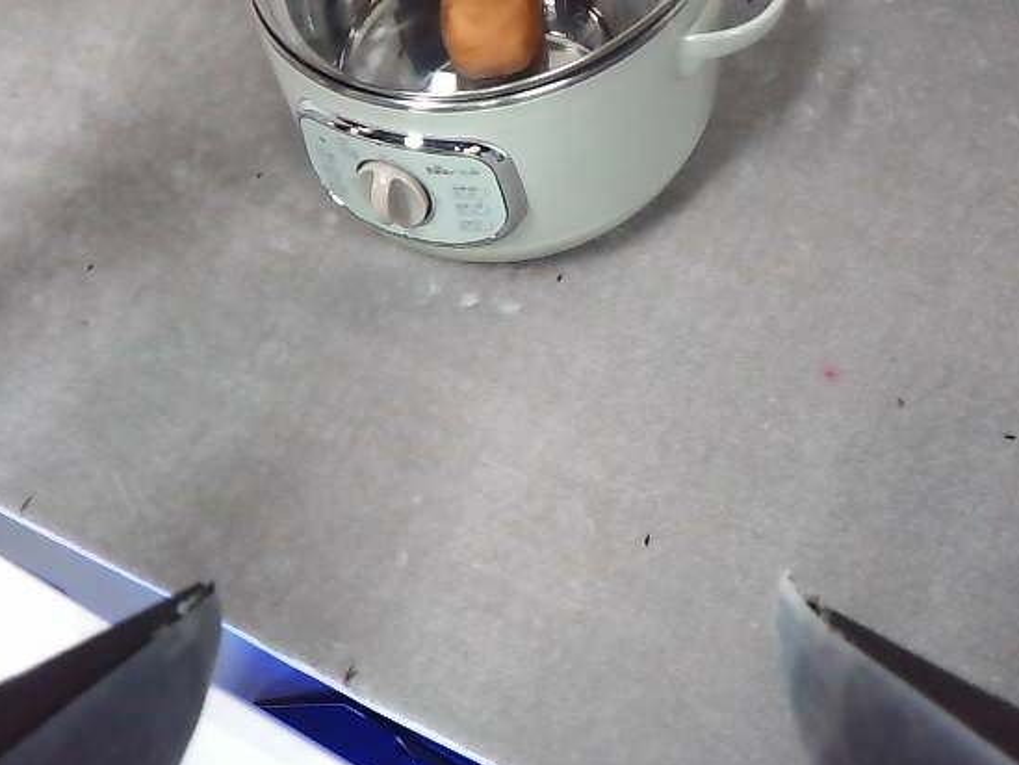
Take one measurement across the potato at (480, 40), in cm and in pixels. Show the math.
Physical size ~ 5.5 cm
Opposite edges: (444, 40), (544, 40)
Size in the image = 544 - 444 = 100 px
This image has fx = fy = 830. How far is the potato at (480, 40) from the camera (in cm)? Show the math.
Distance = focal length * physical size / size in the image = 830 * 5.5 / 100 = 45.6 cm
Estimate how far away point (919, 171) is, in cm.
48.1
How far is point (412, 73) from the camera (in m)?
0.51
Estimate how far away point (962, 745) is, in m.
0.09
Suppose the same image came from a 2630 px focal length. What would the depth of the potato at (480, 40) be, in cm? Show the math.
Distance = focal length * physical size / size in the image = 2630 * 5.5 / 100 = 144.7 cm
